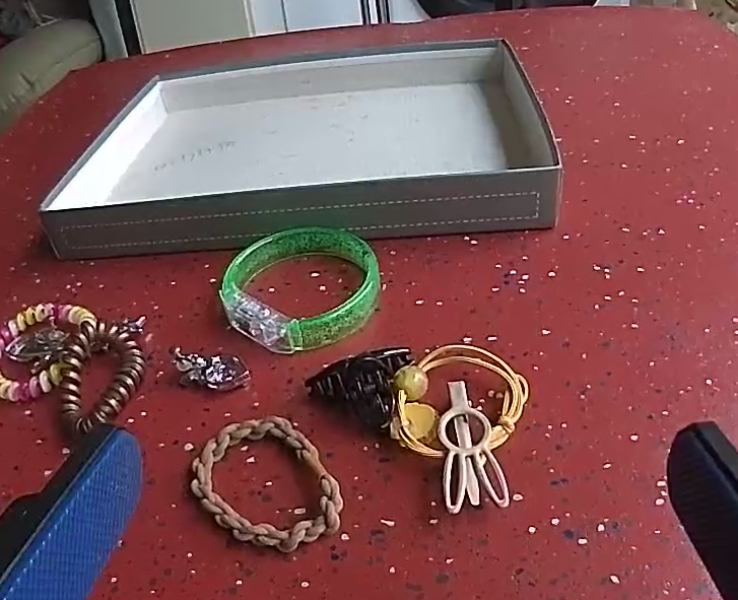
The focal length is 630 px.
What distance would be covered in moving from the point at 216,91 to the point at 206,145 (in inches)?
3.24

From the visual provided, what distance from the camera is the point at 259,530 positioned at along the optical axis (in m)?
0.20

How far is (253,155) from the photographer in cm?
40.4

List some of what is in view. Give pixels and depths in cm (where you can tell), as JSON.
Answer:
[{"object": "yellow hair tie", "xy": [480, 387]}, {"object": "grey tray", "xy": [308, 209], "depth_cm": 30.9}, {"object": "braided tan bracelet", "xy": [264, 495]}, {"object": "green bangle", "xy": [303, 301]}, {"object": "cream hair clip", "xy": [470, 463], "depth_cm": 20.6}]

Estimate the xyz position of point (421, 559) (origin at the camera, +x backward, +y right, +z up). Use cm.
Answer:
(-18.8, 1.6, -8.4)

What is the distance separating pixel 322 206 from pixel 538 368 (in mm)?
133

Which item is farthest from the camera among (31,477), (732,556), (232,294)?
(232,294)

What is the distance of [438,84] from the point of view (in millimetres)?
467

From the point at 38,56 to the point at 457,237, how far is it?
1.05 m

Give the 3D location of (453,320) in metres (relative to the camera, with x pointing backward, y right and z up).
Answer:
(-0.272, 0.037, -0.009)

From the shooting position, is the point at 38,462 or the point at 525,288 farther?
the point at 525,288

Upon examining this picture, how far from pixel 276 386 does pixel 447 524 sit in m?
0.09

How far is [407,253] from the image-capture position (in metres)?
0.31

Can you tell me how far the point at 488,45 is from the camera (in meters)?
0.45

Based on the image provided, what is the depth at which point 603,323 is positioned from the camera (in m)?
0.26

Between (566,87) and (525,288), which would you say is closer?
(525,288)

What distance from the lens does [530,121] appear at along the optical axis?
14.51 inches

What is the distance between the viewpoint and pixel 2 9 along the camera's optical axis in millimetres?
1086
